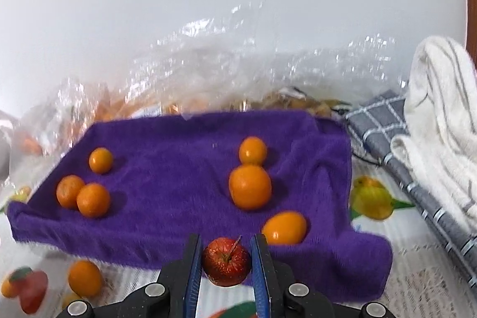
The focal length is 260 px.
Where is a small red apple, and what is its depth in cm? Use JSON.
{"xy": [225, 260], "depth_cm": 10.5}
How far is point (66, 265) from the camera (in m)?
0.214
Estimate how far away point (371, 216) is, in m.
0.215
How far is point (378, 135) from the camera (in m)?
0.255
